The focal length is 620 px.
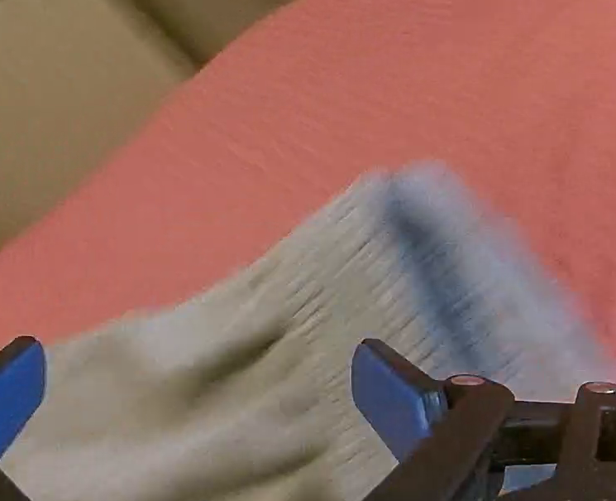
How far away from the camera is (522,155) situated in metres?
0.354

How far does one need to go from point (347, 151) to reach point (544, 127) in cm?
16.4

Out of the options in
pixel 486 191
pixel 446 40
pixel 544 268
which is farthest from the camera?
pixel 446 40

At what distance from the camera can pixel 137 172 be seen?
2.267ft

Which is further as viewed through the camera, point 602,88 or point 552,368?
point 602,88

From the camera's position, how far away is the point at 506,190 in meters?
0.346

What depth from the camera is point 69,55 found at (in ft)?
6.653

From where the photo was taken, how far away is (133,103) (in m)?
2.180

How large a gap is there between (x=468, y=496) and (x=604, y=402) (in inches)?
1.25

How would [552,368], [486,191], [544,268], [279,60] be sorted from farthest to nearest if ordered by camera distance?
[279,60], [486,191], [544,268], [552,368]

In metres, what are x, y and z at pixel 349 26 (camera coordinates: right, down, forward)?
(0.048, -0.229, 0.607)

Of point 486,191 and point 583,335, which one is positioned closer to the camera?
point 583,335

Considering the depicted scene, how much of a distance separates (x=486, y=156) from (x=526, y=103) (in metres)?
0.048

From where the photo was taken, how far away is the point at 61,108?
2.123 meters

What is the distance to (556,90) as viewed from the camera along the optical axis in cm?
36.8

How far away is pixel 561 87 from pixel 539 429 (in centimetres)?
33.1

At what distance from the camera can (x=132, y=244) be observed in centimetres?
58.2

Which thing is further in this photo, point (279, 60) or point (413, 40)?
point (279, 60)

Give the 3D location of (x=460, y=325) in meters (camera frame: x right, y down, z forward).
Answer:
(0.066, 0.032, 0.259)

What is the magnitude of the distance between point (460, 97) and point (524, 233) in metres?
0.148

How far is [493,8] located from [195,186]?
1.050 ft

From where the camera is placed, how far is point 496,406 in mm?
91

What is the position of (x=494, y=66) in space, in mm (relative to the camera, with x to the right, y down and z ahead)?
(140, -130, 422)
